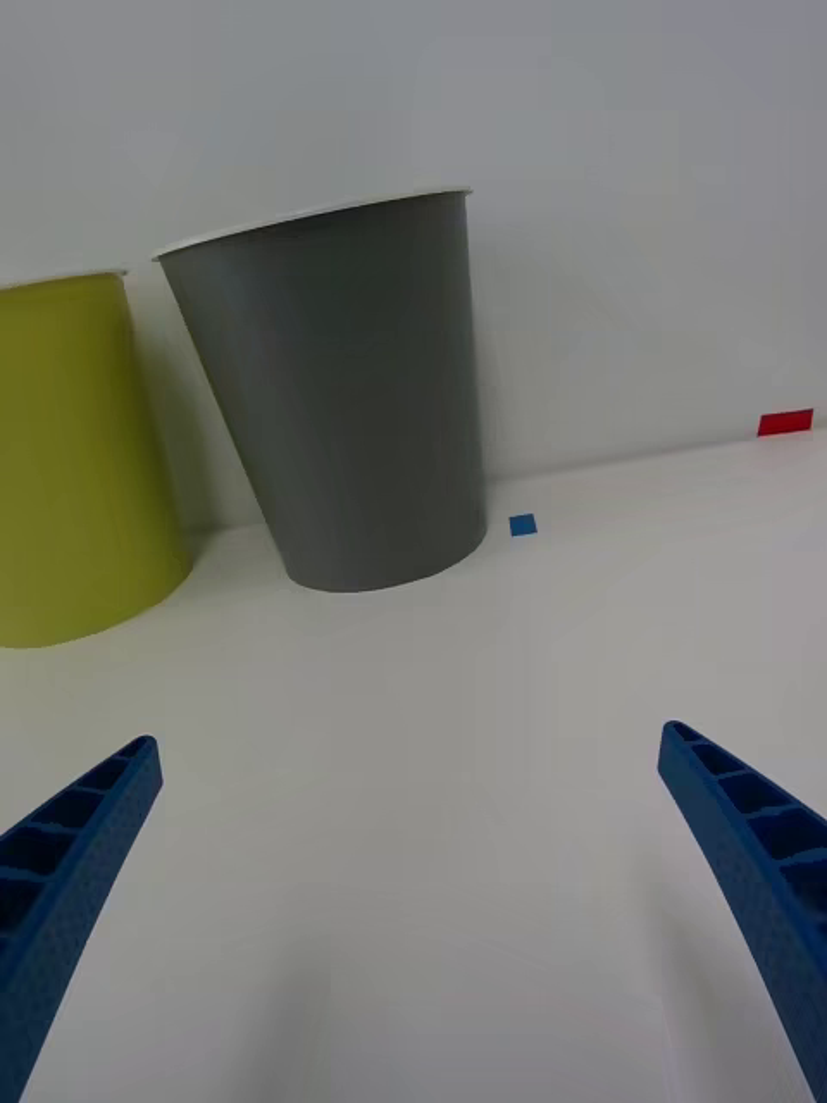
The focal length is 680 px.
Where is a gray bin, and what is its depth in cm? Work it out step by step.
Pixel: (345, 376)
Endpoints: (310, 214), (384, 586)
Apparent size = √((384 − 310)² + (586 − 214)²) = 379 px
Actual size ≈ 22.8 cm
Distance = focal length × actual size ÷ apparent size = 680 × 22.8 ÷ 379 = 40.9 cm
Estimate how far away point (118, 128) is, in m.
0.497
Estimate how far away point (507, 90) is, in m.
0.483
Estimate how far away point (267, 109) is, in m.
0.491
